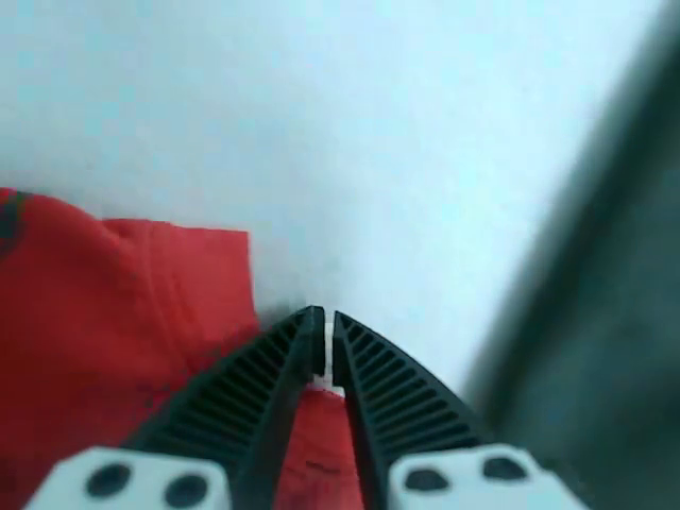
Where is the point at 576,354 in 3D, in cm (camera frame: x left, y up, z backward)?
(-5.4, -2.4, -11.5)

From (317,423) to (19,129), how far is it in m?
0.10

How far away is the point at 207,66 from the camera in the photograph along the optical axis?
0.357ft

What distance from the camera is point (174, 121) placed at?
0.11m

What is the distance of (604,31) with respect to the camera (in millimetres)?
106

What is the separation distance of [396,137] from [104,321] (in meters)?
0.08

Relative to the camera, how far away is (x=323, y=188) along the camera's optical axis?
0.12 m

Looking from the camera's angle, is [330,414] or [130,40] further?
[330,414]

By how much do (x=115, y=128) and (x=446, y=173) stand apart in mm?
79

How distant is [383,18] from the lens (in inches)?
4.15

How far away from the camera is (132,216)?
0.390ft

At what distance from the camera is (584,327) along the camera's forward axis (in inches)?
4.49

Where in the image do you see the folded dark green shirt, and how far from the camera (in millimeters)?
(595, 320), 113 millimeters

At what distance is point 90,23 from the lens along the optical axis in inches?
4.18

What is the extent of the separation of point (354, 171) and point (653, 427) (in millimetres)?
94

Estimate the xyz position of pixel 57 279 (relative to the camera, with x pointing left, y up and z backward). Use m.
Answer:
(0.068, -0.006, -0.112)

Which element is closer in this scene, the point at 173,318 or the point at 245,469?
the point at 245,469
